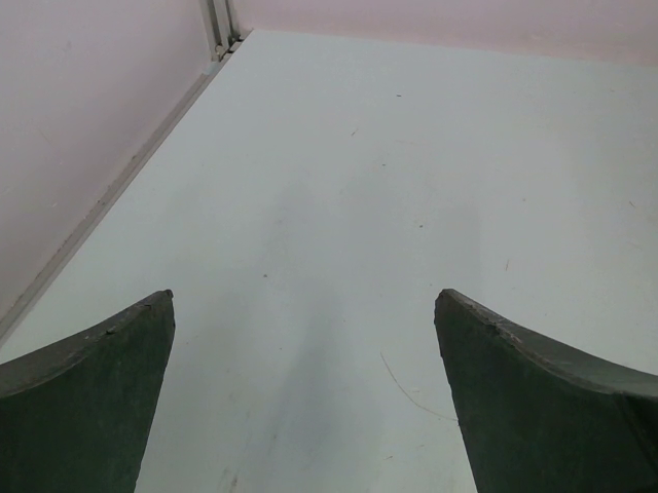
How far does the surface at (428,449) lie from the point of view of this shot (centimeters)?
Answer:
22.7
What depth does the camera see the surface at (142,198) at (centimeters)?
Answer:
34.9
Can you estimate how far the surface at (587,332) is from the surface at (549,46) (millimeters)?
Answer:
351
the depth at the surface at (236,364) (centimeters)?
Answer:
25.7
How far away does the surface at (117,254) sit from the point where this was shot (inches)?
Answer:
12.3
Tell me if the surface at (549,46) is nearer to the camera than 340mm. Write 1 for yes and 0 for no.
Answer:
0
